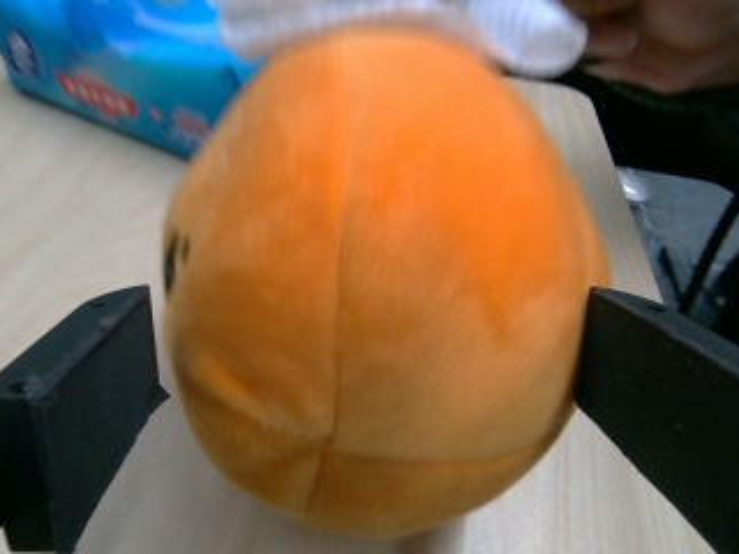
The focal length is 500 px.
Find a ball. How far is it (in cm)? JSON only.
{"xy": [375, 287], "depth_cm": 7.7}
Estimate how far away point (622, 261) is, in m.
0.25
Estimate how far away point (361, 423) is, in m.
0.08
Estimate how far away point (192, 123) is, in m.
0.26
